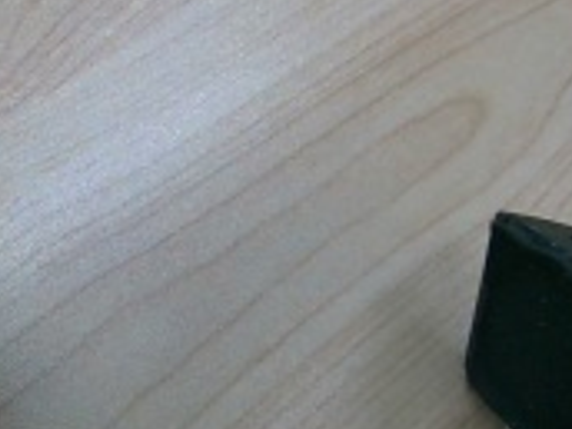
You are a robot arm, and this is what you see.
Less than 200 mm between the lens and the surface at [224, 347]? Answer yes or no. Yes
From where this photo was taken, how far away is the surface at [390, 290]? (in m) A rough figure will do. About 0.11 m from the camera.
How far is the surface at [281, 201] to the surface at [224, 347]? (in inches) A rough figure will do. About 1 in apart.
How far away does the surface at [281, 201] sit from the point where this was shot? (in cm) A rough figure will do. Maybe 12 cm.
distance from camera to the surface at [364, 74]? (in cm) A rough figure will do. 13 cm from the camera.
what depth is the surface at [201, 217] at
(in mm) That's 113 mm.
